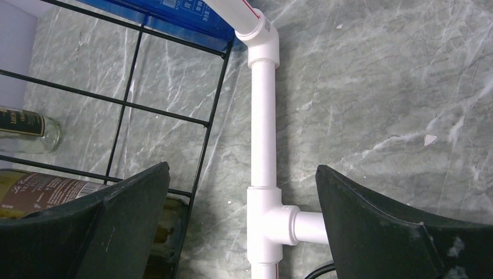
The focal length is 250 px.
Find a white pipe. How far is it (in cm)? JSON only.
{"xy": [310, 232], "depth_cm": 20.8}
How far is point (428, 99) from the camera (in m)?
0.202
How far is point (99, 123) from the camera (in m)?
0.463
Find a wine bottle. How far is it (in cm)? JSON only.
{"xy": [29, 130], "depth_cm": 56.1}
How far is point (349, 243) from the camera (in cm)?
10.2
